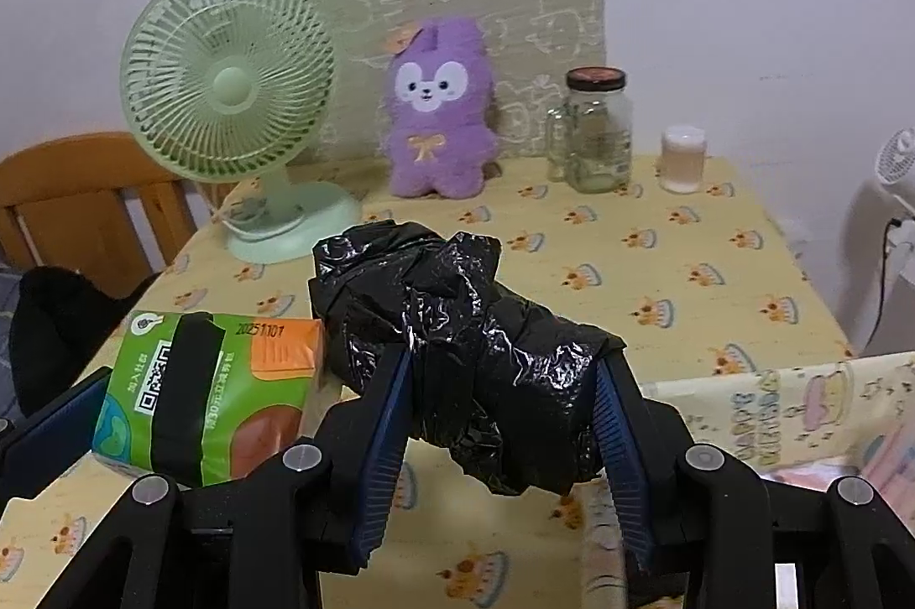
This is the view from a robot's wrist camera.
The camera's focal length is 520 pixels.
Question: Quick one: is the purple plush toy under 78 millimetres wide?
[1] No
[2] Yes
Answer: 1

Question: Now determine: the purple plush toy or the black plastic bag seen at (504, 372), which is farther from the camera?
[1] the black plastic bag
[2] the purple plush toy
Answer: 2

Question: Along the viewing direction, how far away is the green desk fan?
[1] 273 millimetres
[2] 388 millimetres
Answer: 2

